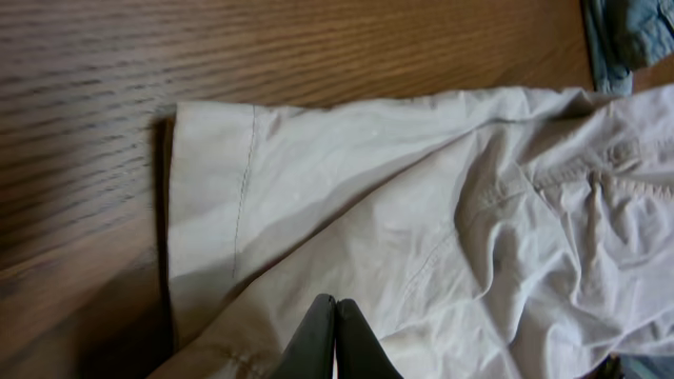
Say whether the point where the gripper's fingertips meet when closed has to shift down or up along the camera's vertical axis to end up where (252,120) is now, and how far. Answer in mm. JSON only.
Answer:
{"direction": "up", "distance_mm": 63}

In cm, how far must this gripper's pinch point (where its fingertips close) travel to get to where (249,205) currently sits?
7.1

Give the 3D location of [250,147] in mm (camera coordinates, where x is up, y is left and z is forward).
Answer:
(18, 37, 143)

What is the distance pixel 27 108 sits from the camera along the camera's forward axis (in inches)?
4.03

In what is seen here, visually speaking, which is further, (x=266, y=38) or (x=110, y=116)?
(x=266, y=38)

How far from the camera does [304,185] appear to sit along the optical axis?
0.167 metres

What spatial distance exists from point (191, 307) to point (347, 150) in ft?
0.340

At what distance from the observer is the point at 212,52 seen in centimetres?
13.6

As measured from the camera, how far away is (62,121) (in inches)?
4.24

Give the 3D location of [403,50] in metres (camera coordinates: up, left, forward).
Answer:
(0.086, -0.040, 0.207)

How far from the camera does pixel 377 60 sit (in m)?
0.194

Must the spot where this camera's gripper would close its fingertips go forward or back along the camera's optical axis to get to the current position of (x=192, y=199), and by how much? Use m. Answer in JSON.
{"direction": "forward", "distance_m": 0.037}

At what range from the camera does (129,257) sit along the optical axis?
0.121m

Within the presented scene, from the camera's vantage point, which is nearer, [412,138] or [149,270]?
[149,270]

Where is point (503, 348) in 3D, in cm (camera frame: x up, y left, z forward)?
(-12.6, -13.1, 26.9)

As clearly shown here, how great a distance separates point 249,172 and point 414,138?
11.1cm

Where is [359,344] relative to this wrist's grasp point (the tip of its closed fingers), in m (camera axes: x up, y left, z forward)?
(0.004, -0.005, -0.030)

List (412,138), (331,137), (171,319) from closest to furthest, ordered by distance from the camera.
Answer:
(171,319), (331,137), (412,138)

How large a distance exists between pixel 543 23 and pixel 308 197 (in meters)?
0.325

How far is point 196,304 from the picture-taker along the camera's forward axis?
0.138 meters

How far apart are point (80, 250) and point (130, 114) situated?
49 millimetres

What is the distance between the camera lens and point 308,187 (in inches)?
6.66

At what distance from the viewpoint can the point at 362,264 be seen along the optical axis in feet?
0.604

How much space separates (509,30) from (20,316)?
1.167 ft

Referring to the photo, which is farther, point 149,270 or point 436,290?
point 436,290

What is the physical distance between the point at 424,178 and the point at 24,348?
196mm

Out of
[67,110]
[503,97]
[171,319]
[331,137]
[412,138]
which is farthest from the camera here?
[503,97]
